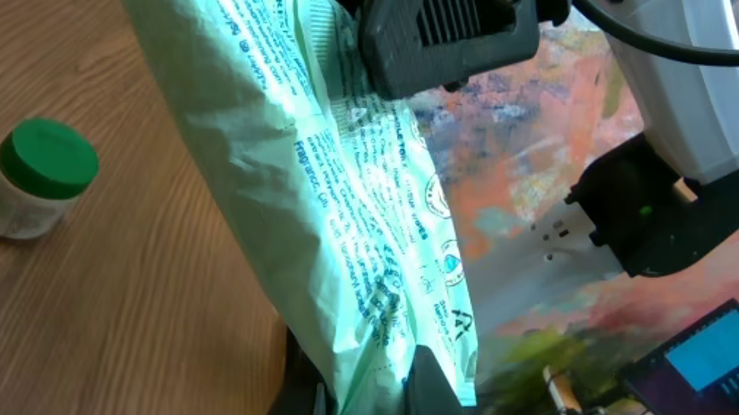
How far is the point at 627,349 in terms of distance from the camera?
4.370 ft

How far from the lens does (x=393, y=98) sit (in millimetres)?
98

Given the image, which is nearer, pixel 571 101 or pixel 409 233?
pixel 409 233

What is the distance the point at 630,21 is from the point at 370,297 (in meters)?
0.258

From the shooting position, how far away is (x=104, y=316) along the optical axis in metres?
0.406

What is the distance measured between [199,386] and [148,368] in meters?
0.052

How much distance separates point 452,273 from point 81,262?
42.1 centimetres

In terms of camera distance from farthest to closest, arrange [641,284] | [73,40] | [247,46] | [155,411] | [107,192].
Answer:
[641,284] > [73,40] > [107,192] > [155,411] > [247,46]

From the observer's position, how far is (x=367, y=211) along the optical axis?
0.079m

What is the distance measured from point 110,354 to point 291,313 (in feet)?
1.293

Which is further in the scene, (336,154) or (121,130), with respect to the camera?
(121,130)

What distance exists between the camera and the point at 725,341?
1.209 m

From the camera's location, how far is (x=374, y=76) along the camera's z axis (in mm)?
96

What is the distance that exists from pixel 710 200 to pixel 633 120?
714 mm

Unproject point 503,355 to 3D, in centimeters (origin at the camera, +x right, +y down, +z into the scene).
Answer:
(37.7, 42.0, 135.6)

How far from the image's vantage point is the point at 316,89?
78 mm

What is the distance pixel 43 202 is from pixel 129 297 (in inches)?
4.81

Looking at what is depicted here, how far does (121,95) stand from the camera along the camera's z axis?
0.603 m

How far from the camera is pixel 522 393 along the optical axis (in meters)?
1.431

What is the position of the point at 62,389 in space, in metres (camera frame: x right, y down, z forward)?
(-0.230, 0.136, 0.345)

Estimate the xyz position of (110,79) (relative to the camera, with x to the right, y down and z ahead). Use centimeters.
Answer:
(-33.7, -16.6, 60.2)

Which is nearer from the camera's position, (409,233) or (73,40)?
(409,233)

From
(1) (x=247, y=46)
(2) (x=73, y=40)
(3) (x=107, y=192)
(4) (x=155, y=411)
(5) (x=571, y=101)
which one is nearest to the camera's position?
(1) (x=247, y=46)
